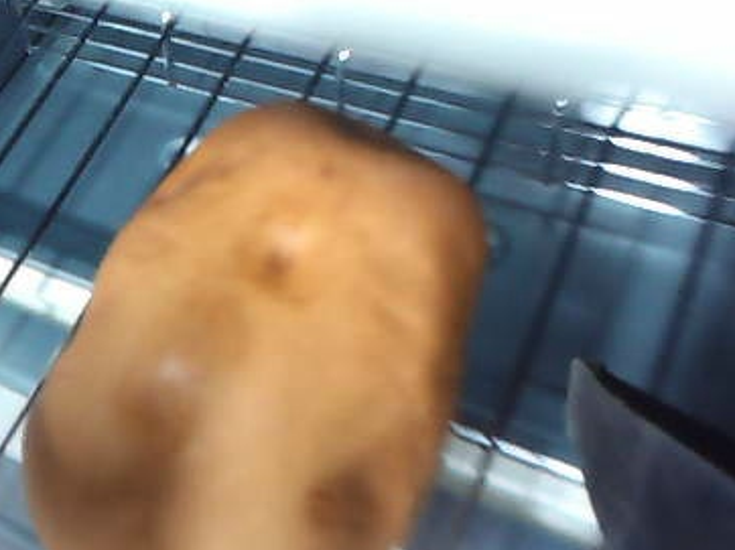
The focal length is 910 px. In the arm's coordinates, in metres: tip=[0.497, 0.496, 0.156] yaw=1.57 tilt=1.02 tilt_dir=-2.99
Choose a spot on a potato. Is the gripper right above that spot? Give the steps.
Potato: at (256, 372)
Going straight down, the gripper lands at: (271, 382)
Gap right in the picture ~ 0.001 m
Gap up in the picture ~ -0.006 m
Picture right, in the arm's axes = (cos(yaw), sin(yaw)) = (cos(1.57), sin(1.57)) = (0.001, 1.000)
Picture up, in the arm's axes = (-sin(yaw), cos(yaw)) = (-1.000, 0.001)
Move = gap right * picture right + gap up * picture up = 0.001 * (0.001, 1.000) + (-0.006) * (-1.000, 0.001) = (0.006, 0.001) m
New position = tip + move = (0.497, 0.496) + (0.006, 0.001) = (0.503, 0.497) m
Length of the move = sqrt(0.006**2 + 0.001**2) = 0.006 m
Lined up (within 0.02 m)? 0.006 < 0.02, so yes
